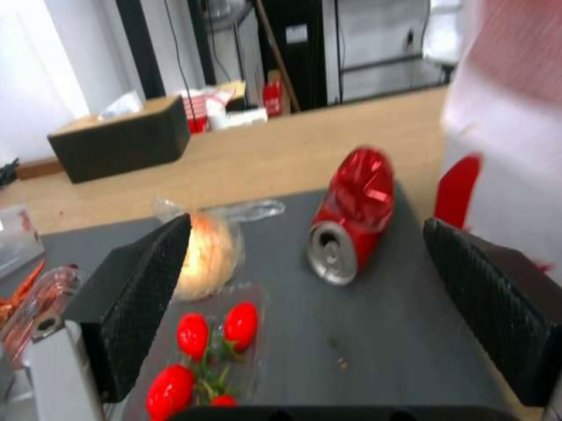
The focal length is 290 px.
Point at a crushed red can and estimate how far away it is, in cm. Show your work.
Position in the image: (354, 214)
Opposite edges: (322, 202), (384, 230)
Size in the image = sqrt((384 - 322)^2 + (230 - 202)^2) = 68 px
True size: about 6.5 cm
Depth = focal length * true size / size in the image = 290 * 6.5 / 68 = 27.7 cm
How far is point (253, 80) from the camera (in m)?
2.063
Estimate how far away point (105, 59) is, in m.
0.677
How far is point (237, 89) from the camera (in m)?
1.128
